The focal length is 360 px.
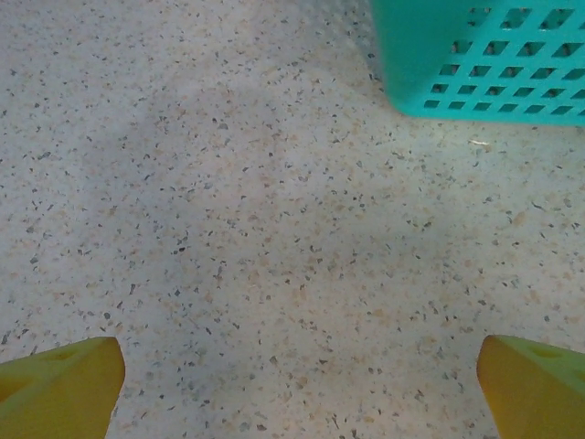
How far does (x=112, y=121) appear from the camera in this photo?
0.651 ft

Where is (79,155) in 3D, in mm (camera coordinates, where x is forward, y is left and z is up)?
(192, 116, 37)

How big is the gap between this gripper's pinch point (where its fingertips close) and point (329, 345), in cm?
5.4

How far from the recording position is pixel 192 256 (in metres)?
0.16

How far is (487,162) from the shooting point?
16.5 centimetres

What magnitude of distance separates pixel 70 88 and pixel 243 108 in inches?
4.33

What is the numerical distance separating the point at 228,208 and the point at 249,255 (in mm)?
26

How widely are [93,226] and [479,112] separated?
0.622ft

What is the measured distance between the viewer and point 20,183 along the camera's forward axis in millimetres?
189

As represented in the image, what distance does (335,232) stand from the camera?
16.0 cm

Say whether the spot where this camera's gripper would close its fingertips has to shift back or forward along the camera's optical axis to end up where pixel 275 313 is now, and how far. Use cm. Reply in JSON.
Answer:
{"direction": "forward", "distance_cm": 5.7}

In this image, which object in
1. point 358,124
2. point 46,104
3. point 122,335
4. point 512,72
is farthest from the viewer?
point 46,104

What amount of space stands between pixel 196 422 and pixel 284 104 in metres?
0.15

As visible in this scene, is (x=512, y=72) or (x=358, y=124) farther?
(x=358, y=124)

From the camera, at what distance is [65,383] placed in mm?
73

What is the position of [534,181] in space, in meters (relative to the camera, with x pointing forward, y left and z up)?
(0.159, -0.108, 0.019)

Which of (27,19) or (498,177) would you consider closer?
(498,177)

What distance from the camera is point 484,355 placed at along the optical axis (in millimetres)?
91

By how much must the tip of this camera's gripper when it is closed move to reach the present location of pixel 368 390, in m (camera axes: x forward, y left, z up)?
(0.042, -0.027, -0.029)

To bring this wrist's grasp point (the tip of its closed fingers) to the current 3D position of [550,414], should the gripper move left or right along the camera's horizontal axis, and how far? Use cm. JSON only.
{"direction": "right", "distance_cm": 4.8}

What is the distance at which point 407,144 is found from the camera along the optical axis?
0.17 metres

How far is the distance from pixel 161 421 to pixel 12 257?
0.11m

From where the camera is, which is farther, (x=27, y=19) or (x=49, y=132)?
(x=27, y=19)

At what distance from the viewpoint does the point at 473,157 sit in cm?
16.7

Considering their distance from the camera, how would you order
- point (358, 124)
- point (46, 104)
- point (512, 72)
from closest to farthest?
point (512, 72), point (358, 124), point (46, 104)

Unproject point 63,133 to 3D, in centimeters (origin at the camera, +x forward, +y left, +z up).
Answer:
(19.9, 13.0, 5.1)

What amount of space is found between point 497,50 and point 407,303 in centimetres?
9.7
